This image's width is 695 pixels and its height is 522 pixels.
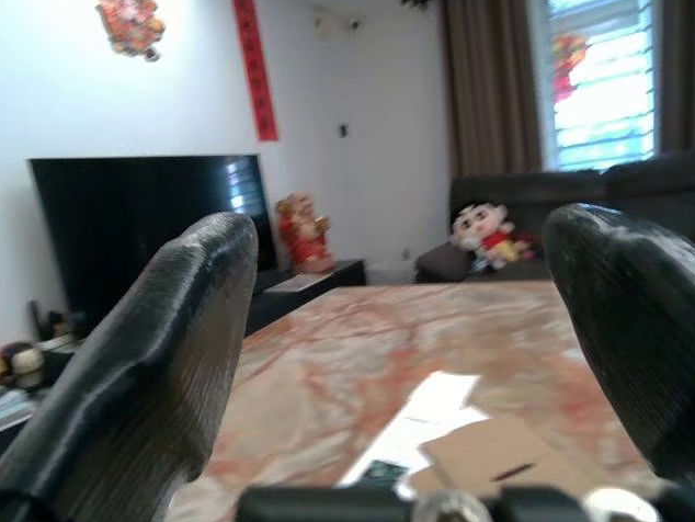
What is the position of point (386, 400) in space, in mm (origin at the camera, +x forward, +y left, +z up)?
(544, -47, -170)

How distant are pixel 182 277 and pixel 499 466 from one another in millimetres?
369

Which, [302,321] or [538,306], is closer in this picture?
[538,306]

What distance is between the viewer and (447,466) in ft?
1.209

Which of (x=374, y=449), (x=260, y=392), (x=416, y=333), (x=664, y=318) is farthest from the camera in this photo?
(x=416, y=333)

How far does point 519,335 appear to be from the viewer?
2.211 feet

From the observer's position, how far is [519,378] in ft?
1.773

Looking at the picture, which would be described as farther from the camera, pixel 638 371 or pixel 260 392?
pixel 260 392

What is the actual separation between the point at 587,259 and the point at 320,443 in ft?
1.479

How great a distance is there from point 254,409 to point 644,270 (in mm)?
573

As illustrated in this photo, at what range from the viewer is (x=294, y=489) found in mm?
49

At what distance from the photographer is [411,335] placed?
2.458ft

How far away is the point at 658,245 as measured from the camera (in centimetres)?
6.8

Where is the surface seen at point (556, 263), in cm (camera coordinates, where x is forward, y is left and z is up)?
(9.4, -4.4, -0.1)

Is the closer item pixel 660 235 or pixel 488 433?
pixel 660 235

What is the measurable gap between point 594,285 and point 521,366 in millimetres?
535

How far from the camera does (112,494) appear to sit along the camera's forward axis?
0.057m

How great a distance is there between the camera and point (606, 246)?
0.075 metres

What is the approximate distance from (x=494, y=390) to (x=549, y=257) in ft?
1.542

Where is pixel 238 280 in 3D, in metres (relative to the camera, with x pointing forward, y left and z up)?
(0.081, 0.020, -0.003)

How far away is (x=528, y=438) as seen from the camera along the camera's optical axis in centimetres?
39.2

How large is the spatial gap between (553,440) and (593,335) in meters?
0.403

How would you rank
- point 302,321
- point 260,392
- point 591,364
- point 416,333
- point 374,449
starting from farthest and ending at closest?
point 302,321
point 416,333
point 260,392
point 374,449
point 591,364
